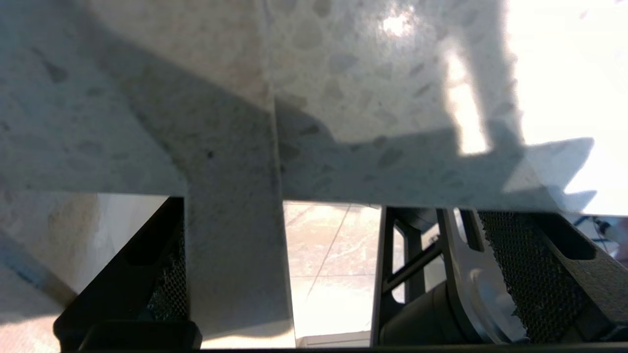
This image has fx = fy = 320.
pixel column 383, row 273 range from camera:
20.8 inches.
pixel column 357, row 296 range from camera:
79.4 inches.
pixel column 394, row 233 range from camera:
26.1 inches.
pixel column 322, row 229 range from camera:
59.7 inches.
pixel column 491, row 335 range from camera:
12.2 inches.
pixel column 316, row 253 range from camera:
65.6 inches.
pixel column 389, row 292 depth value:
19.0 inches.
